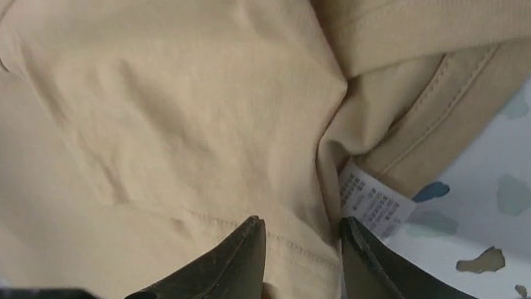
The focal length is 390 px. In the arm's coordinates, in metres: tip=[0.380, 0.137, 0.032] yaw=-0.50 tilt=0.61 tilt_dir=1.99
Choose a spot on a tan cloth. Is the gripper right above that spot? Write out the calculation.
Tan cloth: pixel (184, 83)
Spot straight below the gripper: (311, 212)
Error right in the picture: about -0.062 m
Error up in the picture: about 0.041 m
Picture right, in the arm's axes = (cos(yaw), sin(yaw)) = (cos(-0.50), sin(-0.50)) = (0.878, -0.479)
Picture up, in the arm's axes = (-sin(yaw), cos(yaw)) = (0.479, 0.878)
Move = error right * picture right + error up * picture up = -0.062 * (0.878, -0.479) + 0.041 * (0.479, 0.878) = (-0.035, 0.066) m
New position = tip + move = (0.380, 0.137) + (-0.035, 0.066) = (0.345, 0.203) m
Distance to move = sqrt((-0.035)^2 + 0.066^2) = 0.075 m
Lined up (within 0.02 m)? 0.075 >= 0.02, so no
